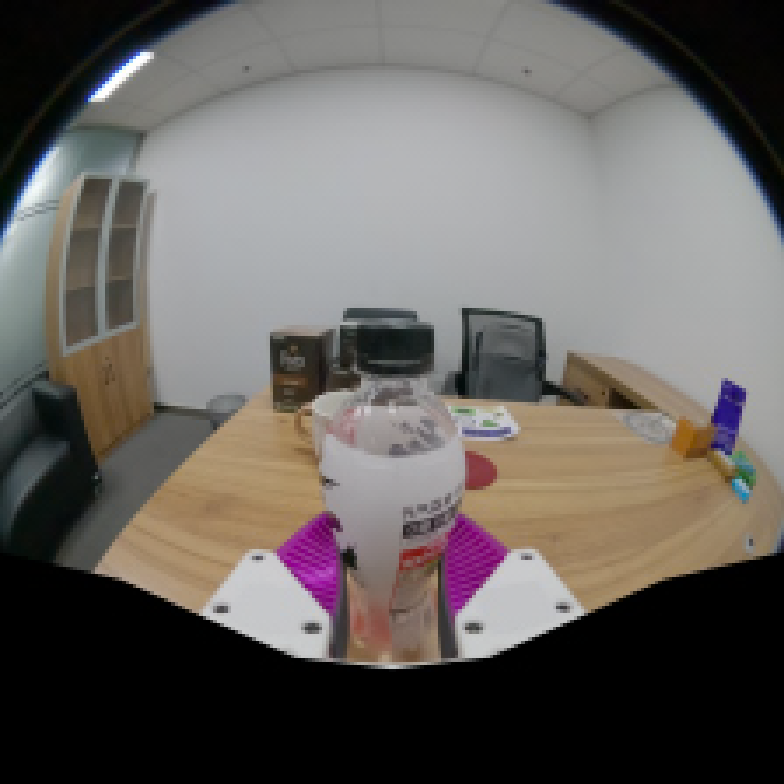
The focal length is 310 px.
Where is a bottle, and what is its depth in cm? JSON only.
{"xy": [393, 456], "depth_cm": 9.0}
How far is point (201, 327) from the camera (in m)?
1.746
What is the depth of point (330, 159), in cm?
138.1
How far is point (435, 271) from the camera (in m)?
1.620
